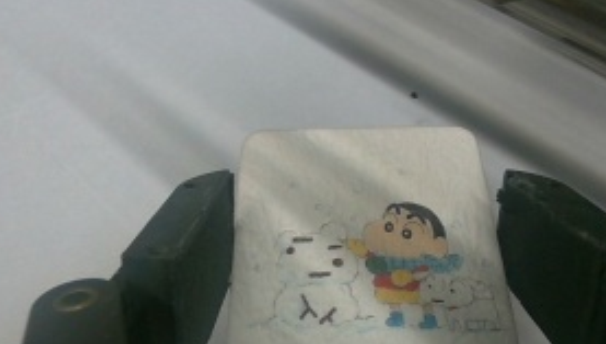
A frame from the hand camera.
<question>Depth reading at the little cartoon card at (370,248)? No need to be exact. Tell me briefly.</question>
<answer>Its depth is about 86 mm.</answer>
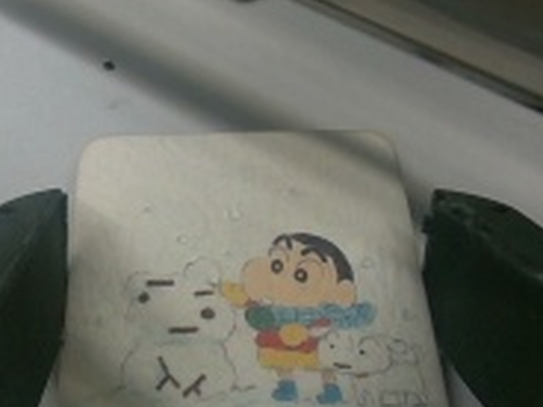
<question>Depth reading at the spot at pixel (441,169)? No need to be exact. Tell me briefly.</question>
<answer>Its depth is about 125 mm.</answer>
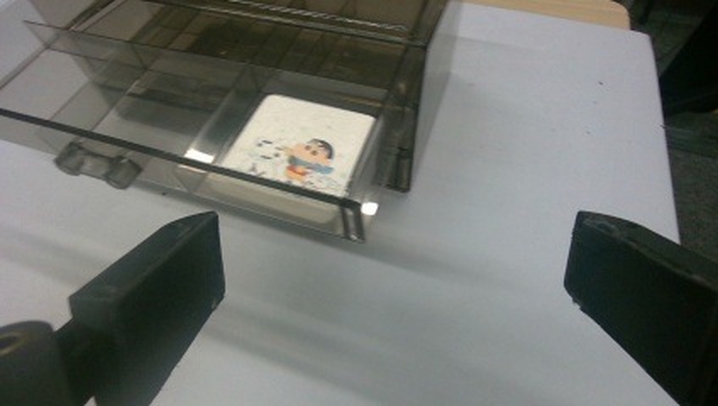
<question>Depth reading at the small knob at (92,164)? No need to be exact. Tell me briefly.</question>
<answer>Its depth is about 152 mm.</answer>
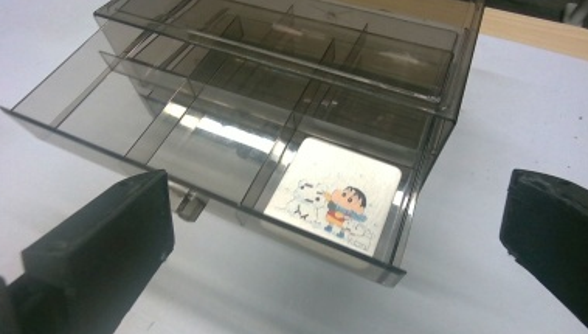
<question>Depth reading at the picture card at (335,196)? No need to be exact. Tell me briefly.</question>
<answer>Its depth is about 170 mm.</answer>
